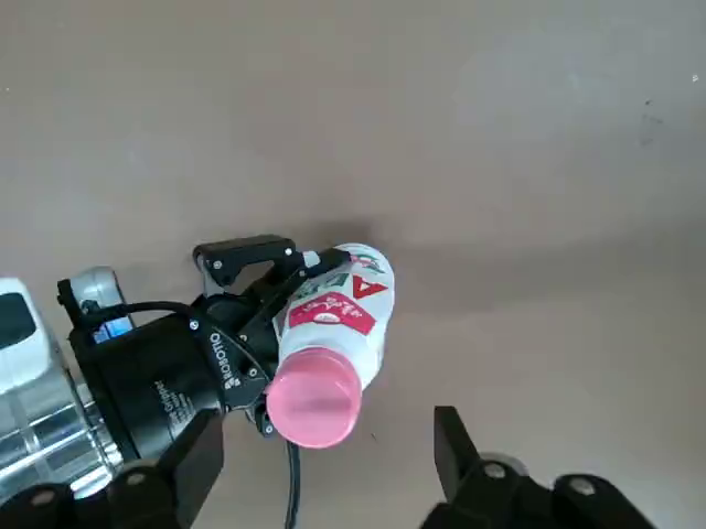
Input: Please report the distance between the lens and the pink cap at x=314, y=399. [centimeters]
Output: approximately 18.1 centimeters
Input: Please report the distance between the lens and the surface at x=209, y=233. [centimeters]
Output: approximately 37.2 centimeters
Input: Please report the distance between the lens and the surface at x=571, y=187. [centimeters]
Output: approximately 33.5 centimeters
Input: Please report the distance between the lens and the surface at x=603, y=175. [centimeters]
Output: approximately 33.1 centimeters
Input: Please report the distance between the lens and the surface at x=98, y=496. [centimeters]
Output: approximately 10.2 centimeters
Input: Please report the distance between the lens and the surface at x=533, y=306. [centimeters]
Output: approximately 36.0 centimeters
